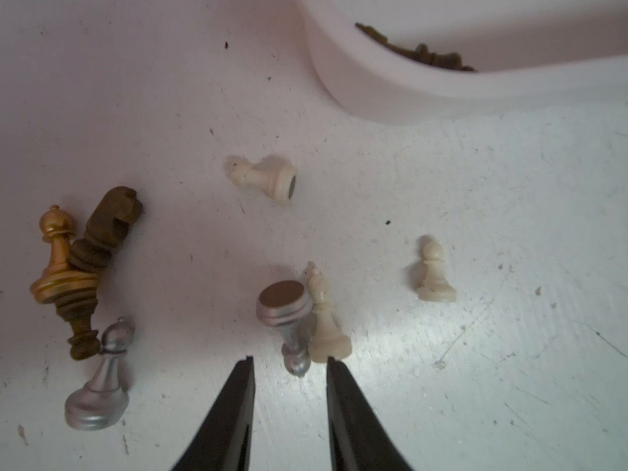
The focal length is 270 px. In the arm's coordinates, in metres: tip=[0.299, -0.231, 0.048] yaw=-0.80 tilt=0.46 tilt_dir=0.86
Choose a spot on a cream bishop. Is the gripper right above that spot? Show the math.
Cream bishop: pixel (325, 319)
Spot straight below the gripper: (290, 336)
Offset right in the image ~ 0.017 m
Offset up in the image ~ 0.006 m
Image right, in the arm's axes = (cos(yaw), sin(yaw)) = (cos(-0.80), sin(-0.80)) = (0.697, -0.717)
Image up, in the arm's axes = (-sin(yaw), cos(yaw)) = (0.717, 0.697)
Move = offset right * image right + offset up * image up = 0.017 * (0.697, -0.717) + 0.006 * (0.717, 0.697) = (0.016, -0.008) m
Target = tip + move = (0.299, -0.231) + (0.016, -0.008) = (0.315, -0.239) m
Length of the move = sqrt(0.016**2 + (-0.008)**2) = 0.018 m
Lined up (within 0.02 m)? 0.018 < 0.02, so yes
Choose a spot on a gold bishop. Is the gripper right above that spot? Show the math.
Gold bishop: pixel (53, 252)
Spot straight below the gripper: (290, 336)
Offset right in the image ~ -0.107 m
Offset up in the image ~ 0.037 m
Image right, in the arm's axes = (cos(yaw), sin(yaw)) = (cos(-0.80), sin(-0.80)) = (0.697, -0.717)
Image up, in the arm's axes = (-sin(yaw), cos(yaw)) = (0.717, 0.697)
Move = offset right * image right + offset up * image up = -0.107 * (0.697, -0.717) + 0.037 * (0.717, 0.697) = (-0.048, 0.103) m
Target = tip + move = (0.299, -0.231) + (-0.048, 0.103) = (0.251, -0.128) m
Length of the move = sqrt((-0.048)**2 + 0.103**2) = 0.114 m
Lined up (within 0.02 m)? 0.114 >= 0.02, so no
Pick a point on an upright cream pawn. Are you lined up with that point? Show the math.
Upright cream pawn: pixel (433, 273)
Spot straight below the gripper: (290, 336)
Offset right in the image ~ 0.065 m
Offset up in the image ~ 0.029 m
Image right, in the arm's axes = (cos(yaw), sin(yaw)) = (cos(-0.80), sin(-0.80)) = (0.697, -0.717)
Image up, in the arm's axes = (-sin(yaw), cos(yaw)) = (0.717, 0.697)
Move = offset right * image right + offset up * image up = 0.065 * (0.697, -0.717) + 0.029 * (0.717, 0.697) = (0.066, -0.026) m
Target = tip + move = (0.299, -0.231) + (0.066, -0.026) = (0.365, -0.257) m
Length of the move = sqrt(0.066**2 + (-0.026)**2) = 0.071 m
Lined up (within 0.02 m)? 0.071 >= 0.02, so no
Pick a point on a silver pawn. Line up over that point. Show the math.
Silver pawn: pixel (98, 389)
Spot straight below the gripper: (290, 336)
Offset right in the image ~ -0.087 m
Offset up in the image ~ -0.020 m
Image right, in the arm's axes = (cos(yaw), sin(yaw)) = (cos(-0.80), sin(-0.80)) = (0.697, -0.717)
Image up, in the arm's axes = (-sin(yaw), cos(yaw)) = (0.717, 0.697)
Move = offset right * image right + offset up * image up = -0.087 * (0.697, -0.717) + (-0.020) * (0.717, 0.697) = (-0.075, 0.048) m
Target = tip + move = (0.299, -0.231) + (-0.075, 0.048) = (0.224, -0.183) m
Length of the move = sqrt((-0.075)**2 + 0.048**2) = 0.089 m
Lined up before the move (within 0.02 m)? 0.089 >= 0.02, so no
